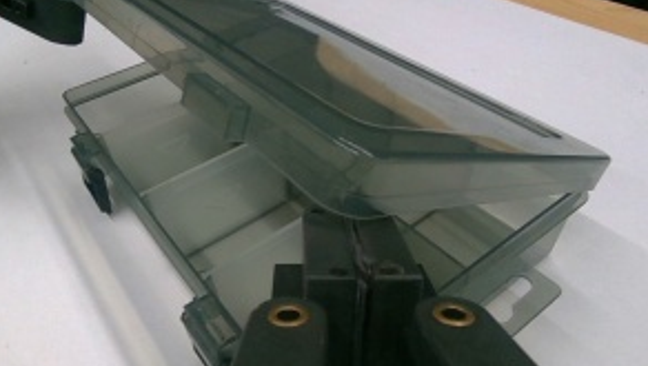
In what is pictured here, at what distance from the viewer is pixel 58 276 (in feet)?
0.648

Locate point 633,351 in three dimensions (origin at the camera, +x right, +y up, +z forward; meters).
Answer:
(0.106, -0.058, 0.167)

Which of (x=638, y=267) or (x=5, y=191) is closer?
(x=638, y=267)

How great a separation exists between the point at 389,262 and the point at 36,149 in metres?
0.255

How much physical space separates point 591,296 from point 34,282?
0.733 ft

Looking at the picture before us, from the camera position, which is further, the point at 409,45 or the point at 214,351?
the point at 409,45

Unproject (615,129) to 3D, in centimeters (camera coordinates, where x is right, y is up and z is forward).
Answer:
(15.2, 2.8, 26.0)

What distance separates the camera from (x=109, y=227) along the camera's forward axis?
0.717ft

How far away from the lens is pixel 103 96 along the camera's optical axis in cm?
23.6

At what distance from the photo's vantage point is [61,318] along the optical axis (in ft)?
0.597

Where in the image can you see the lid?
(331,83)

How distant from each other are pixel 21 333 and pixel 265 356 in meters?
0.162

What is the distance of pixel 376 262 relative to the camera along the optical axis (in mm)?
82

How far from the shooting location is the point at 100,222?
0.220m

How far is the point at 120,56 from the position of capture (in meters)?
0.347

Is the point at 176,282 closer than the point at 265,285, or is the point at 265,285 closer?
the point at 265,285

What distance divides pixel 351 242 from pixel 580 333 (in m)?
0.127

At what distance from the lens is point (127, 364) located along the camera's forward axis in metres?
0.167
